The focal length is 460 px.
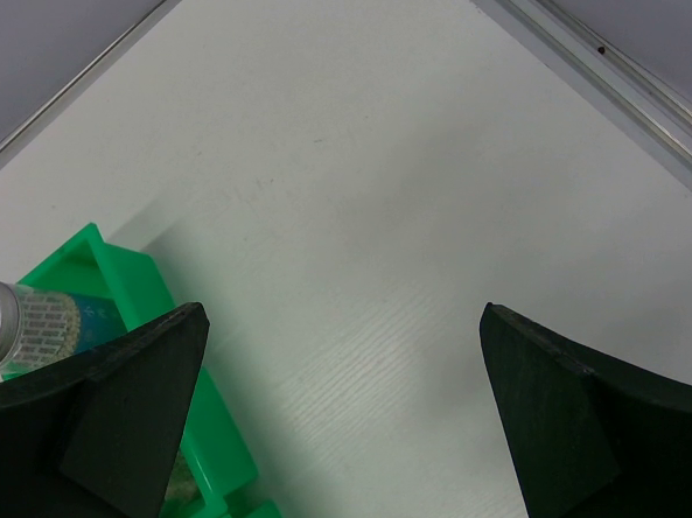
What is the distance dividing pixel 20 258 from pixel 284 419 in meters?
0.340

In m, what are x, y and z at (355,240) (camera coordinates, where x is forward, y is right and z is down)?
(0.384, 0.008, -0.015)

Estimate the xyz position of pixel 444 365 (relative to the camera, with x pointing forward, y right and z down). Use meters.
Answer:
(0.347, 0.074, 0.080)

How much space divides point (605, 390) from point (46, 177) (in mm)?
566

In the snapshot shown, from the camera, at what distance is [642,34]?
0.362 m

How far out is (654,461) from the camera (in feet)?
0.216

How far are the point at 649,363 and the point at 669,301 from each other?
4.5cm

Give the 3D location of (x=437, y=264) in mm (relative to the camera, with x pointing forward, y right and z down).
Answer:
(363, 71, 4)

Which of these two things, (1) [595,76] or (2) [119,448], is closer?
(2) [119,448]

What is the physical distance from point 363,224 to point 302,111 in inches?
4.94

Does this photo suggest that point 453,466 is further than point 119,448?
Yes

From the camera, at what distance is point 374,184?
38.9 cm

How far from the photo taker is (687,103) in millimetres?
358

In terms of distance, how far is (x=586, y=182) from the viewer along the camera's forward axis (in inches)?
13.57

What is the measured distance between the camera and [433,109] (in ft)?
1.272

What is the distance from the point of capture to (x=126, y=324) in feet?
1.128

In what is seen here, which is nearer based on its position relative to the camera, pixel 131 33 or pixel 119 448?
pixel 119 448

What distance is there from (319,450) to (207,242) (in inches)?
8.12

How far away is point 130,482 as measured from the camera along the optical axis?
0.099 m

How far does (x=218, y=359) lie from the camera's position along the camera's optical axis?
15.62 inches

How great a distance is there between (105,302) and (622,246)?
1.308 feet

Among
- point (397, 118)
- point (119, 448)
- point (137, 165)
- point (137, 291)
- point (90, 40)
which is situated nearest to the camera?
point (119, 448)

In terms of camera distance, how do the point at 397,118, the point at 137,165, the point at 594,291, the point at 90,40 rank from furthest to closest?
the point at 90,40, the point at 137,165, the point at 397,118, the point at 594,291
